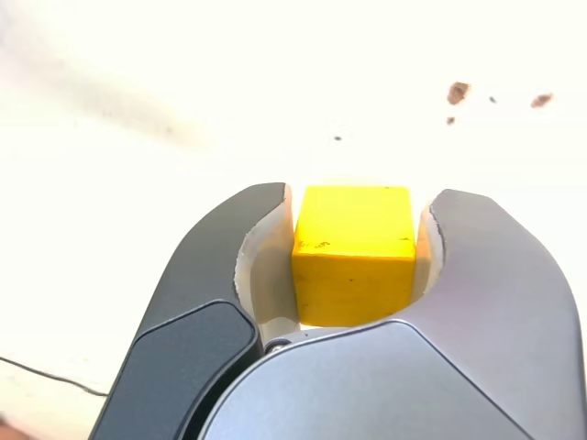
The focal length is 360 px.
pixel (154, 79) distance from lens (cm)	20
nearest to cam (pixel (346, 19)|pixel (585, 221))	pixel (346, 19)
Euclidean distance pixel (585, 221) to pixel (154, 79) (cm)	27
